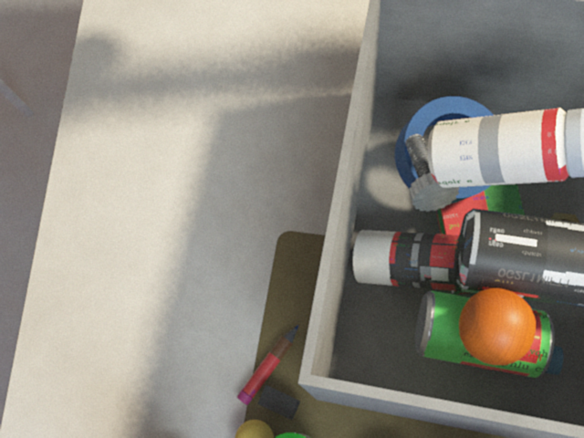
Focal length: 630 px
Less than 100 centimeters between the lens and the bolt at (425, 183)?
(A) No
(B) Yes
B
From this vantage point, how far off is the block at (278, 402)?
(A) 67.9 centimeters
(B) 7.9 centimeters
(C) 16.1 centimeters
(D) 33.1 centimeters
A
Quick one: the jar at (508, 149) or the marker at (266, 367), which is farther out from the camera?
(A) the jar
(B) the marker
B
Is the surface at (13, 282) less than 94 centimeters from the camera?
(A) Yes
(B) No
B
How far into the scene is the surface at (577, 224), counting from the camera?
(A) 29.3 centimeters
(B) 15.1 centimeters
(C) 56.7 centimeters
C
